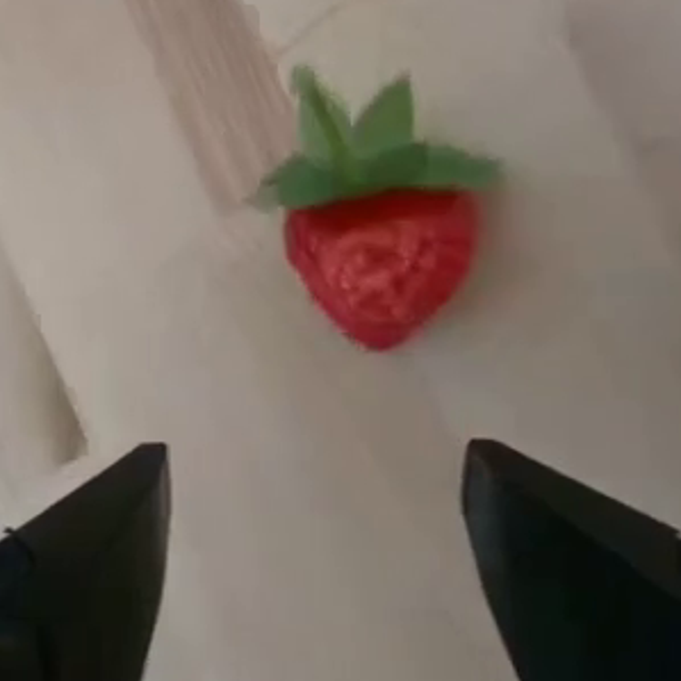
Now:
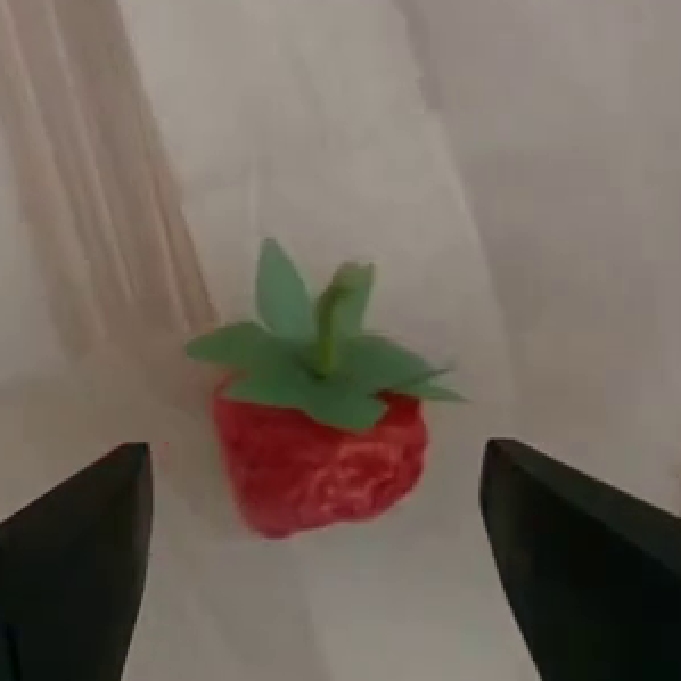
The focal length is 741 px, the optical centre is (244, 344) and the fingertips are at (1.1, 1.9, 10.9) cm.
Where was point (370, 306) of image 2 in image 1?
[416, 117]
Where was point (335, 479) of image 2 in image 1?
[346, 273]
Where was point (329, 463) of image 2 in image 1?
[336, 258]
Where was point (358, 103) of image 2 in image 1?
out of view
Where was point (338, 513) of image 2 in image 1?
[368, 306]
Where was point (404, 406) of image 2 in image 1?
[414, 199]
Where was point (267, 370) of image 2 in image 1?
[308, 192]
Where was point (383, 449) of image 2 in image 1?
[393, 242]
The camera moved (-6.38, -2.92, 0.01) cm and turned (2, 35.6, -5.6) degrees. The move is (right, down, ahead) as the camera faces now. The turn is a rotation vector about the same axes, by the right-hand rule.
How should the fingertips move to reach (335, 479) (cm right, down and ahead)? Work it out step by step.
In image 1: (346, 273)
Lens distortion: small
Corrected for the turn = (346, 273) rotated by (-2, -35.6, 5.6) degrees = (-138, 280)
Parallax in x = -138 - 335 = -473 px
Pixels from centre = -138 - 244 = -382 px
Depth = (focal length × move right - pixels from centre × move ahead) / parallax = (741 × (-6.38) - (-382) × 0.01) / (-473) = (-4727.58 - (-3.82)) / (-473) = -4723.76 / (-473) = 10.0 cm
Right of the camera = (x - centre x) × depth / focal length = (335 - 244) × 10.0 / 741 = 1.2 cm
Down from the camera = (y - centre y) × depth / focal length = (479 - 344) × 10.0 / 741 = 1.8 cm
Offset = (right, down, depth) - fingertips = (1.2, 1.8, 10.0) - (1.1, 1.9, 10.9) = (0.1, -0.1, -0.9) cm
Would closing now pinch that exact spot? yes
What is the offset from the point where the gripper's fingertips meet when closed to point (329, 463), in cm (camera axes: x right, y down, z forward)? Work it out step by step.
In image 1: (336, 258)
Lens distortion: small
Corrected for the turn = (336, 258) rotated by (-2, -35.6, 5.6) degrees = (-149, 261)
Parallax in x = -149 - 329 = -478 px
Pixels from centre = -149 - 244 = -393 px
Depth = (focal length × move right - pixels from centre × move ahead) / parallax = (741 × (-6.38) - (-393) × 0.01) / (-478) = (-4727.58 - (-3.93)) / (-478) = -4723.65 / (-478) = 9.9 cm
Right of the camera = (x - centre x) × depth / focal length = (329 - 244) × 9.9 / 741 = 1.1 cm
Down from the camera = (y - centre y) × depth / focal length = (463 - 344) × 9.9 / 741 = 1.6 cm
Offset = (right, down, depth) - fingertips = (1.1, 1.6, 9.9) - (1.1, 1.9, 10.9) = (0.0, -0.3, -1.0) cm
Would closing now pinch that exact spot? yes
